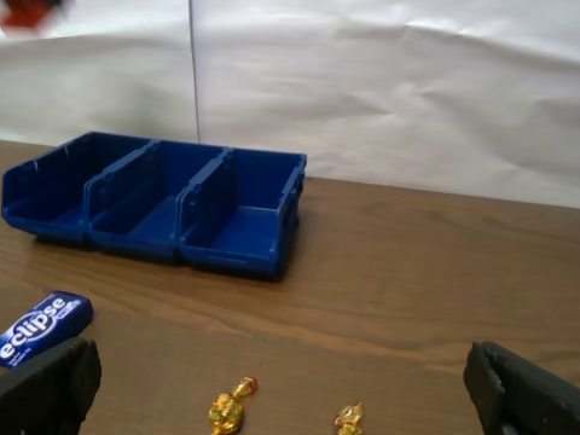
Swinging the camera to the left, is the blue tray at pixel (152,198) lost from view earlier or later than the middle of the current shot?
later
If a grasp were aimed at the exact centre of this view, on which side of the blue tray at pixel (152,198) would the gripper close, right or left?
right
